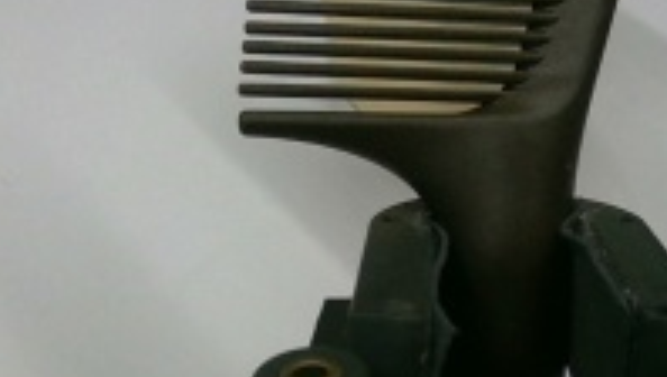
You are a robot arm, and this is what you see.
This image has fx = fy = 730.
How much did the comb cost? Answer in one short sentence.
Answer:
I can't tell the comb's price from the photo.
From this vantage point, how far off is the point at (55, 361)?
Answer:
23.2 centimetres.
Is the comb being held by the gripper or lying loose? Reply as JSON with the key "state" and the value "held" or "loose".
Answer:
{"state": "held"}
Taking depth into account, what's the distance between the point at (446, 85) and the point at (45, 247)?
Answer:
19.8 centimetres.
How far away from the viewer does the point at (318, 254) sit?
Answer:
24.9 centimetres.
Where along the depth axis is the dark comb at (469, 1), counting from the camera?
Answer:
9.4 centimetres.
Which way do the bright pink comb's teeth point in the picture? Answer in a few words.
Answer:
Left, but the comb is dark brown.
